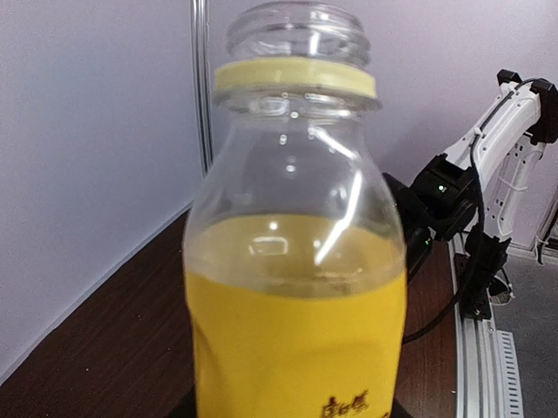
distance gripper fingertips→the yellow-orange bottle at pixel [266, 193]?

71 millimeters.

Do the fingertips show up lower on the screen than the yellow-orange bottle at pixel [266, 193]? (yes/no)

Yes.

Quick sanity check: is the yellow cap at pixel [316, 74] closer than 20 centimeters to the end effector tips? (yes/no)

Yes.

